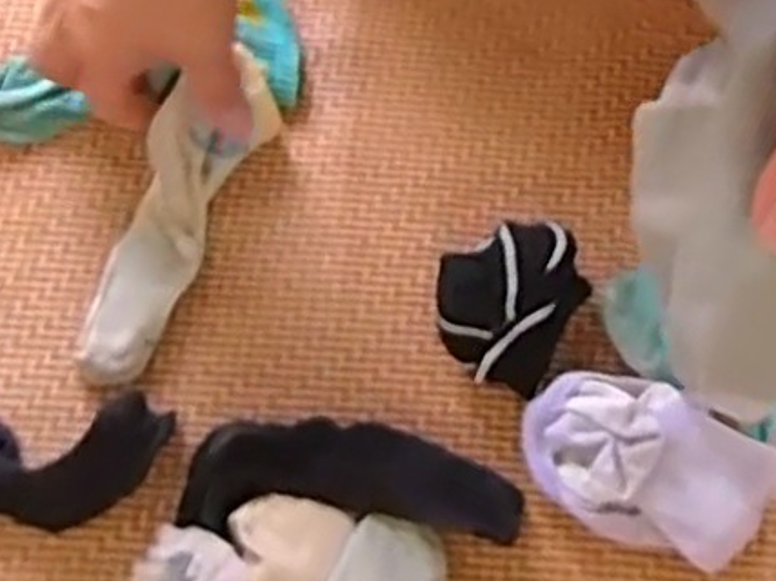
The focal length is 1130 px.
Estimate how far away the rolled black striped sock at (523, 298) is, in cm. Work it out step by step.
Edge pixels: (519, 220), (519, 398)
Real span ≈ 8.2 cm
Span in the image = 398 − 220 = 178 px
Depth = focal length × real span ÷ span in the image = 1130 × 8.2 ÷ 178 = 52.1 cm
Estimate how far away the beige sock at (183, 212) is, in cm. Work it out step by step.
Edge pixels: (252, 58), (77, 369)
Real span ≈ 16.8 cm
Span in the image = √((252 − 77)² + (369 − 58)²) = 357 px
Depth = focal length × real span ÷ span in the image = 1130 × 16.8 ÷ 357 = 53.2 cm
